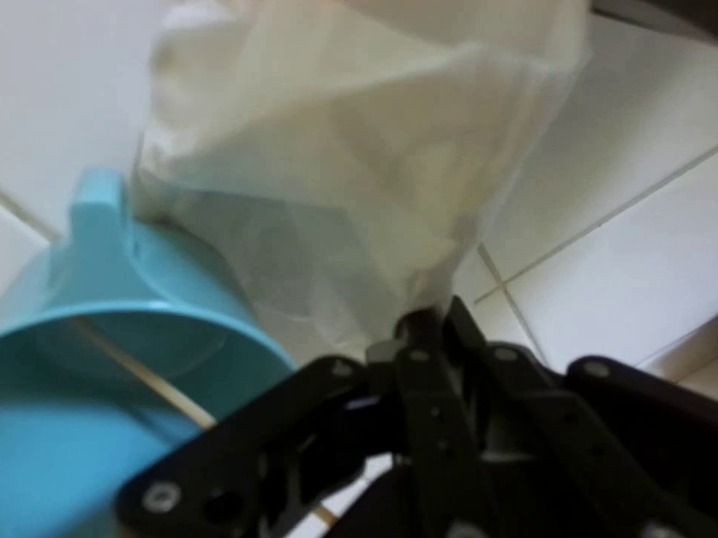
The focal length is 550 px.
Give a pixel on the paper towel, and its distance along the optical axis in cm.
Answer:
[332,172], 15.8 cm

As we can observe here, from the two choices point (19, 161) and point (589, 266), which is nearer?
point (19, 161)

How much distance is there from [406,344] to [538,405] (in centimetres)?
4.0

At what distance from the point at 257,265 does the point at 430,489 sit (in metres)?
0.119

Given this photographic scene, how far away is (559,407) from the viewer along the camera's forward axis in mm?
102

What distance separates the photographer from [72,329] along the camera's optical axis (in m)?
0.176

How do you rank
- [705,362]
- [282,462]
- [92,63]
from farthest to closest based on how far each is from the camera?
[705,362] → [92,63] → [282,462]

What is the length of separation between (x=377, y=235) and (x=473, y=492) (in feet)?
0.312

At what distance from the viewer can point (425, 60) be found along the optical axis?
0.477 ft

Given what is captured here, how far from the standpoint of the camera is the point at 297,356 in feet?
0.718

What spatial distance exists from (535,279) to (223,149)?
148 millimetres

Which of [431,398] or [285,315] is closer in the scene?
[431,398]

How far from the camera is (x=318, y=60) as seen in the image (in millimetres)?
148

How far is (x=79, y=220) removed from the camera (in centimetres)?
9.8

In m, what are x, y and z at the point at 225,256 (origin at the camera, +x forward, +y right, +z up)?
(0.179, -0.044, 0.004)

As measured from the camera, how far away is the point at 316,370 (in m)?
0.118

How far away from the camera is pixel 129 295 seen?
109mm

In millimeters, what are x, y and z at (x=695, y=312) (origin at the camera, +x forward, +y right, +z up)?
(288, 171, -22)
